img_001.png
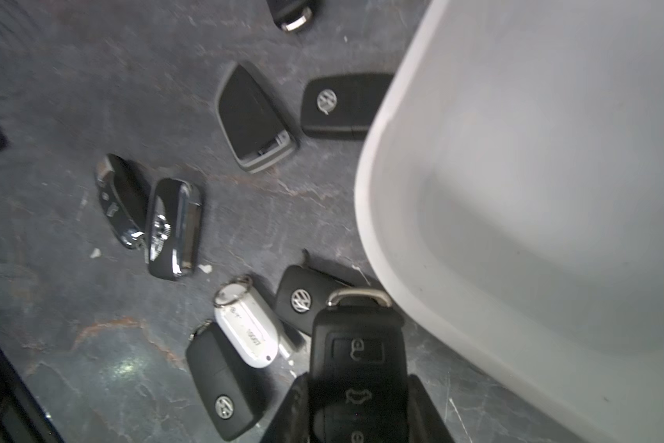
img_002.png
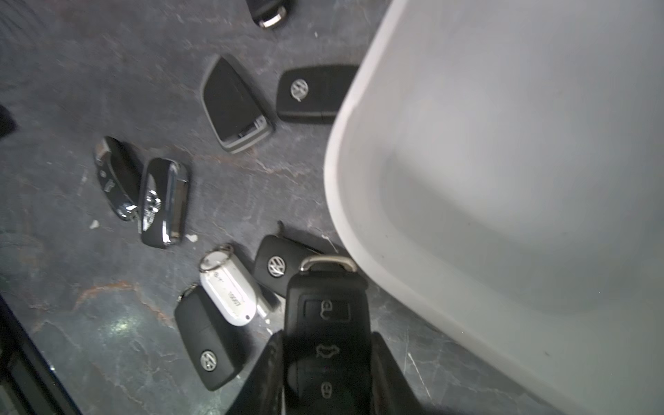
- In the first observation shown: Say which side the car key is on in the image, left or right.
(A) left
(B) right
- A
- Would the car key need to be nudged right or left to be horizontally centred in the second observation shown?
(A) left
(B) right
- B
